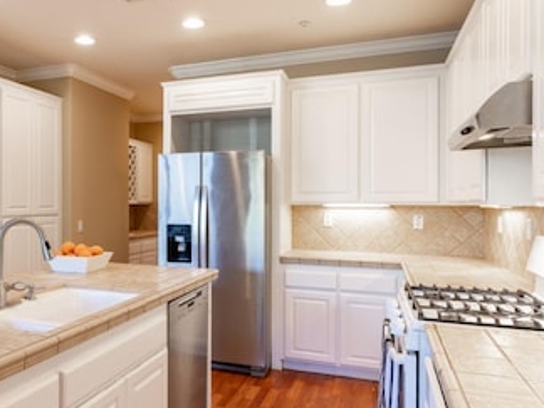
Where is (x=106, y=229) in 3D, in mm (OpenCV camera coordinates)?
(-1855, 281, 5103)

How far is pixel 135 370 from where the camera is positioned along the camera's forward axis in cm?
194

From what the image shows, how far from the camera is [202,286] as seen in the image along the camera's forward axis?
273 centimetres

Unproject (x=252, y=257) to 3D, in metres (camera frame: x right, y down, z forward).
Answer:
(-0.18, 0.42, 3.84)

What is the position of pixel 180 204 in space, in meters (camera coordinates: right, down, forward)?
(-0.78, 0.00, 3.94)

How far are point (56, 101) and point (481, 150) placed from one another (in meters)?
3.56

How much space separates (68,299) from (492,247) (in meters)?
3.06

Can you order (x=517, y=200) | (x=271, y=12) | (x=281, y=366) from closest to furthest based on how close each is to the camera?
(x=517, y=200) < (x=271, y=12) < (x=281, y=366)

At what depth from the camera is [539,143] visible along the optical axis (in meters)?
1.65

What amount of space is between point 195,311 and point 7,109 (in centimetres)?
248

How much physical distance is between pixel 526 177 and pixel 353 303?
5.25 ft

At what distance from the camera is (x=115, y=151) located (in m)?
5.27

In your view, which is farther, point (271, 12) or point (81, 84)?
point (81, 84)

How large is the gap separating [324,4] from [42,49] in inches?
93.9

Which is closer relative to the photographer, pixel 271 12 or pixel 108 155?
pixel 271 12

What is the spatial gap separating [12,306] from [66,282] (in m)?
0.39

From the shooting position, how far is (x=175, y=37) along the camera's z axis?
3.81 m

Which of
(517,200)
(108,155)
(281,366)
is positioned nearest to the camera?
(517,200)

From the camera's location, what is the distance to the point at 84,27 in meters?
3.43

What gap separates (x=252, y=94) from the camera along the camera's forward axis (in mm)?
4016

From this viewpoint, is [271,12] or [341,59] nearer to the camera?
[271,12]

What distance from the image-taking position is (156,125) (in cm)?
723

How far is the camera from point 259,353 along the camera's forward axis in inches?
152
